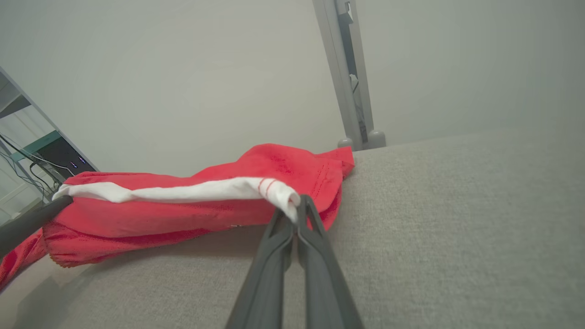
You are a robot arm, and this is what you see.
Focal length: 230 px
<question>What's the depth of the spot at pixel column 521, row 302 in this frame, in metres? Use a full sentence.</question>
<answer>In this image, the depth of the spot at pixel column 521, row 302 is roughly 0.108 m.</answer>
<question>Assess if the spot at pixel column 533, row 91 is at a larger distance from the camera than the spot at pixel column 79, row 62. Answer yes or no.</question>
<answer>no</answer>
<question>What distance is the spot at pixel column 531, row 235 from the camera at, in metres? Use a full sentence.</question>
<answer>The distance from the camera to the spot at pixel column 531, row 235 comes out to 0.132 m.</answer>
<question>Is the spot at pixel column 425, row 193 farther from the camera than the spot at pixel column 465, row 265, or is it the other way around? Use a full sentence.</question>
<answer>Of the spot at pixel column 425, row 193 and the spot at pixel column 465, row 265, the one farther from the camera is the spot at pixel column 425, row 193.</answer>
